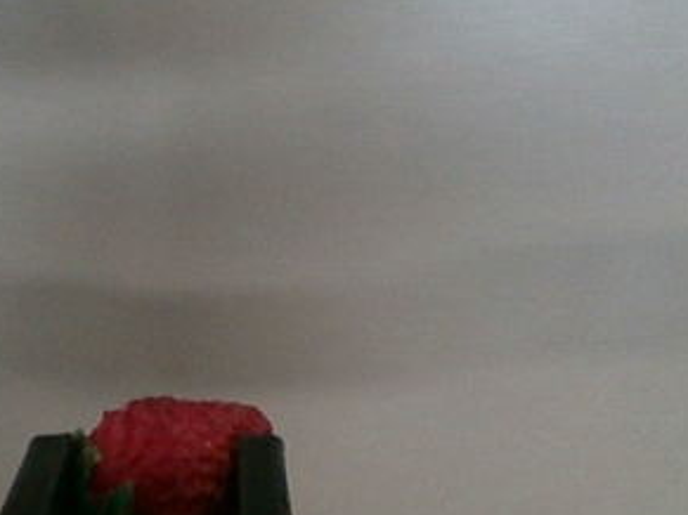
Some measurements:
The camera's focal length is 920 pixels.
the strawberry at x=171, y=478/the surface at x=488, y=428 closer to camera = The strawberry at x=171, y=478
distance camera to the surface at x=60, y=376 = 0.252 m
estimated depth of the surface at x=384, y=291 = 0.249 m
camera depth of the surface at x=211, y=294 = 0.247 m
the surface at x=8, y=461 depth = 0.259 m
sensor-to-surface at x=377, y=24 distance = 0.227 m
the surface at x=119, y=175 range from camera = 0.236 m
